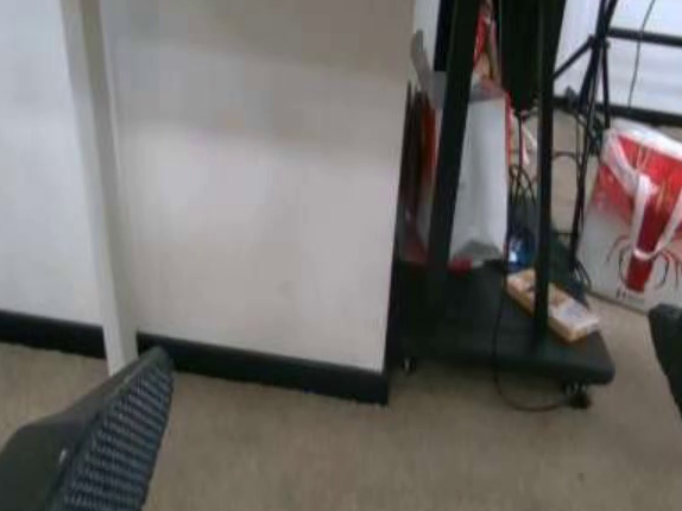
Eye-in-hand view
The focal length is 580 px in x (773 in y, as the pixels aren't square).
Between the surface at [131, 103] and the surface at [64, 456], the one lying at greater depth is the surface at [131, 103].
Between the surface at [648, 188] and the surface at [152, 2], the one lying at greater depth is the surface at [648, 188].
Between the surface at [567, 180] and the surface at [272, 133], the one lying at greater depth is the surface at [567, 180].
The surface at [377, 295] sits 93.1 cm from the camera.
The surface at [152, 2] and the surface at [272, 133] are 20.9 cm apart.
